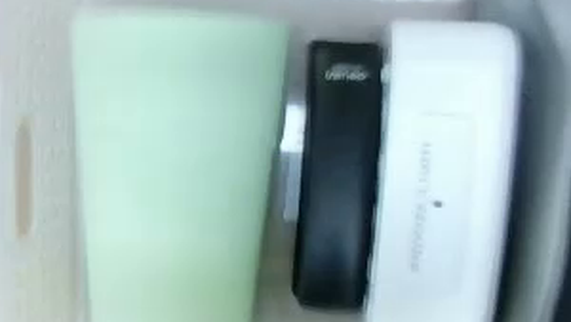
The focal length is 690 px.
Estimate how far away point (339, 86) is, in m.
0.277
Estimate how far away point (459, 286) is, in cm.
24.7
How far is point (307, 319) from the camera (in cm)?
32.6
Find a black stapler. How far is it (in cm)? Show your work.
Pixel: (337, 172)
Edge pixels: (329, 310), (348, 42)
Size in pixels = sqrt((348 - 329)^2 + (310 - 42)^2) = 269 px
Real size ≈ 11.2 cm
Depth = focal length * real size / size in pixels = 690 * 11.2 / 269 = 28.7 cm
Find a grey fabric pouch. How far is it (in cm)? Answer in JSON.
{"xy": [556, 189], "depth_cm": 20.8}
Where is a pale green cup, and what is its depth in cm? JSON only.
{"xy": [168, 201], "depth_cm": 26.0}
